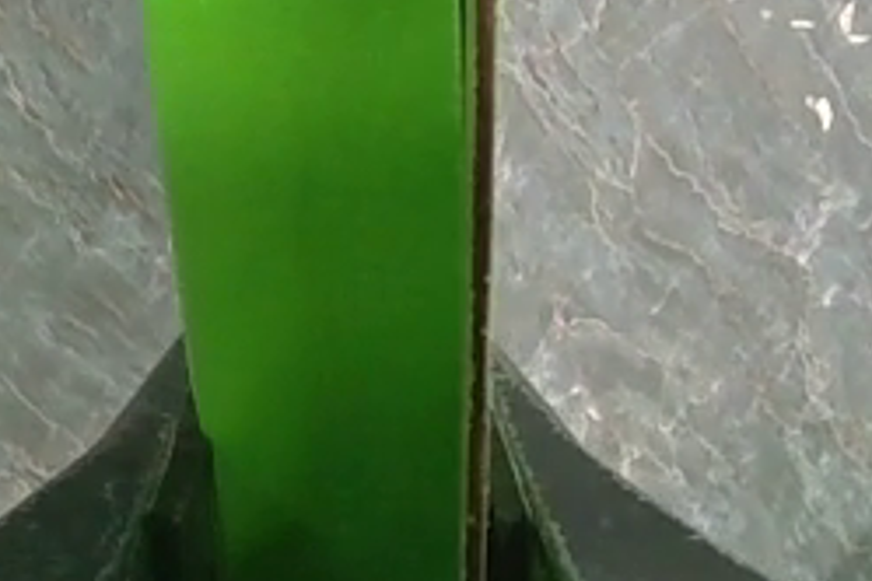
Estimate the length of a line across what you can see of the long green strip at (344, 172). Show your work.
True span ≈ 2.2 cm
Opposite edges: (165, 174), (466, 171)
Span in pixels = √((466 - 165)² + (174 - 171)²) = 301 px
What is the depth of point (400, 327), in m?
0.10
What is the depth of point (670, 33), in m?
0.31
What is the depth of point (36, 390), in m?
0.23
